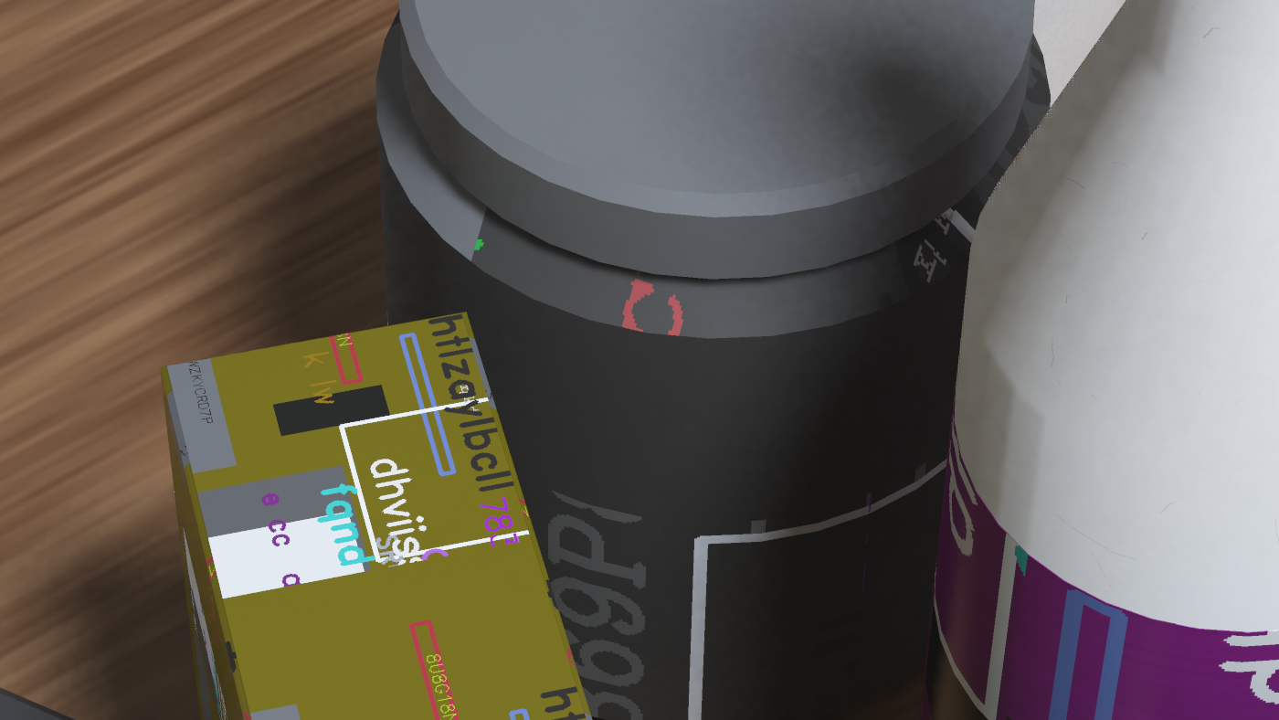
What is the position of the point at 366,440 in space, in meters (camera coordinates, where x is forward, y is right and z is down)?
(0.487, -0.033, 0.010)

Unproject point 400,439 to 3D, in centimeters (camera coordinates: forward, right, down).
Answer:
(48.7, -2.9, 1.0)

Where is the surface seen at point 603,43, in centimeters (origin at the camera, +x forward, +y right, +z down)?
(50.8, -0.5, -4.0)

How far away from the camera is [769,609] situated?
544mm

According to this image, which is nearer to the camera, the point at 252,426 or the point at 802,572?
the point at 252,426

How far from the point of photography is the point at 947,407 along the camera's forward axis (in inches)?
20.94

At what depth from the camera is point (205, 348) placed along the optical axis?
24.34 inches

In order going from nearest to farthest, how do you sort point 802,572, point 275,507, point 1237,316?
point 1237,316 < point 275,507 < point 802,572

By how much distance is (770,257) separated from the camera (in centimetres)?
49.7

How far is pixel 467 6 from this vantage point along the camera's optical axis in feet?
1.681

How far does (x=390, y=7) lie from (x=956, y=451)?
23.5 cm

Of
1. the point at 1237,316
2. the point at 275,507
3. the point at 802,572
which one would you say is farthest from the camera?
the point at 802,572

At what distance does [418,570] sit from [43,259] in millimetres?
175

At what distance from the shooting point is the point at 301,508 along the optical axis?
18.89 inches

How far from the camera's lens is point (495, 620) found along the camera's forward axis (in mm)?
469

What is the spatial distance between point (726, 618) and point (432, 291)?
6.1 centimetres

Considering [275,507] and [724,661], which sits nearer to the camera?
[275,507]

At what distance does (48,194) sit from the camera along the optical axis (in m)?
0.639

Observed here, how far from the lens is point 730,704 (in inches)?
22.02

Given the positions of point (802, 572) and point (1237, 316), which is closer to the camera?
point (1237, 316)

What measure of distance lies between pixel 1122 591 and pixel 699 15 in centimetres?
11.0

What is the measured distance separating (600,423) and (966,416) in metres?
0.080

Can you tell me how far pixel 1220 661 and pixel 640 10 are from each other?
122 mm
